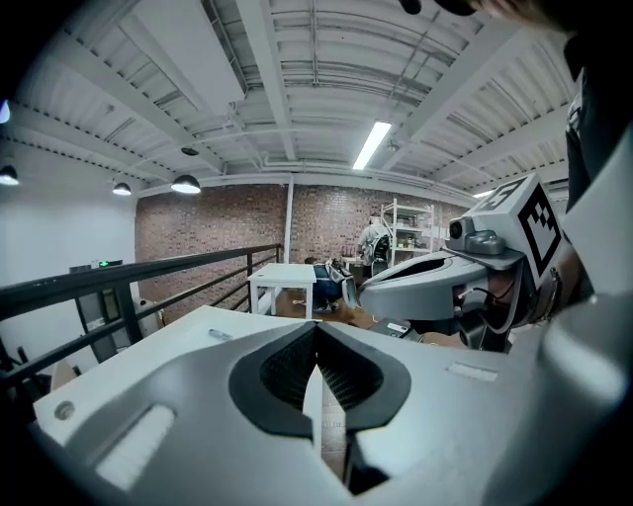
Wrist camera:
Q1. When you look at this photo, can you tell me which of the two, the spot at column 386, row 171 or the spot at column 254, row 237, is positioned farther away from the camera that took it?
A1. The spot at column 254, row 237.

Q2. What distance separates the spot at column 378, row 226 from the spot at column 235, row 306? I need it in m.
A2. Roughly 2.65 m.

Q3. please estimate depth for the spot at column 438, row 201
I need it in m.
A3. Roughly 3.21 m.

